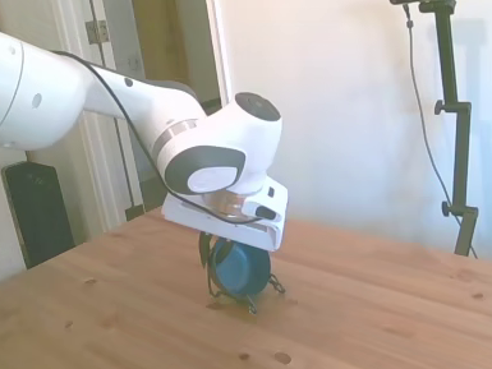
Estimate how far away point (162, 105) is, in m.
0.689
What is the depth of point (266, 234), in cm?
79.4
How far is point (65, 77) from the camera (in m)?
0.509
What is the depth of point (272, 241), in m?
0.800
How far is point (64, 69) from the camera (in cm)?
51.5
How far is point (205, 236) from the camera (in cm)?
83.0
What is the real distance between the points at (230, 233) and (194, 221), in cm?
6.0
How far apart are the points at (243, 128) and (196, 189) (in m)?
0.101
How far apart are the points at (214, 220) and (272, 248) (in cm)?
10.5
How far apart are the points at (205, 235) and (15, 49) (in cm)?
45.3
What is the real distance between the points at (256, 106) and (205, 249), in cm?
30.0
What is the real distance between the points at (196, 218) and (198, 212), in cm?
1.5
